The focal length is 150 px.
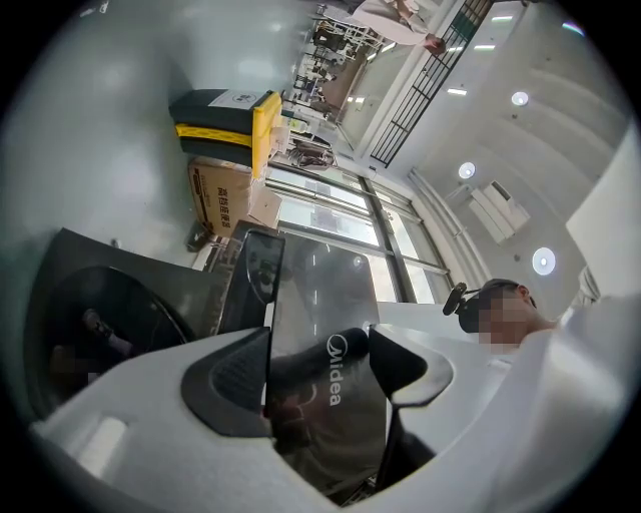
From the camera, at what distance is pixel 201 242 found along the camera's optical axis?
114.0 cm

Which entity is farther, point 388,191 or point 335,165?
point 388,191

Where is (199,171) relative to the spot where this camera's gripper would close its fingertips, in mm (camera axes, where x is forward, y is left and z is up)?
(697, 834, 614)

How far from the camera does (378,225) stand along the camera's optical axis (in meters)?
2.715

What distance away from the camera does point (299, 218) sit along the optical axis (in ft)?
6.928

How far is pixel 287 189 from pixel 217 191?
4.919 ft

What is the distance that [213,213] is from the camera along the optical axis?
1090mm

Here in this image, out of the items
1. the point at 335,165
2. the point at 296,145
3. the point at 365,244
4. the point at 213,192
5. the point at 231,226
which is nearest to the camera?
the point at 213,192

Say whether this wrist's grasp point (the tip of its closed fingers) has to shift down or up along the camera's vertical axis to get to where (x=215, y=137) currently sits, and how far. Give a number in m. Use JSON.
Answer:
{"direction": "up", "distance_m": 0.675}

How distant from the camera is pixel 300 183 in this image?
264.9 centimetres

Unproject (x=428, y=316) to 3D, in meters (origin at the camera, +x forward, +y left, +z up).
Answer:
(1.511, -1.295, -0.756)

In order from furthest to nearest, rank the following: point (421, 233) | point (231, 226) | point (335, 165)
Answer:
1. point (421, 233)
2. point (335, 165)
3. point (231, 226)

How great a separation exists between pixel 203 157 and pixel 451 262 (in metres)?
4.457

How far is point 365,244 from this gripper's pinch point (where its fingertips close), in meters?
2.223

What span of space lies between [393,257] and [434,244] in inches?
81.87

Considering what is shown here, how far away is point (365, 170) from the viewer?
147.95 inches

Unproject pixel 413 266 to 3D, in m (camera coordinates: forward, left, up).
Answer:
(2.534, -1.720, -0.240)

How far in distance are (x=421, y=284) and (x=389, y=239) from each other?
1.002 metres

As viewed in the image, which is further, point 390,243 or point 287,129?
point 390,243

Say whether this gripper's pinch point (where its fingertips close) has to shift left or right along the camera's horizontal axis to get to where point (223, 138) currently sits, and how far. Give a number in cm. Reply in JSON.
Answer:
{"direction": "left", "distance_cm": 51.9}

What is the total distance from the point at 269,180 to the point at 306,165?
0.867 meters

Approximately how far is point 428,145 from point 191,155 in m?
6.250

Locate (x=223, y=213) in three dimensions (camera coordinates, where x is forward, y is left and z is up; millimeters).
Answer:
(1097, 783, 320)

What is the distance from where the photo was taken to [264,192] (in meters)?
1.370

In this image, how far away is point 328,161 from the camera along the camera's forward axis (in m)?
2.769

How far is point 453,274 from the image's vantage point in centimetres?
277.0

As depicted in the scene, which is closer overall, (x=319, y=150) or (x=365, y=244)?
(x=365, y=244)
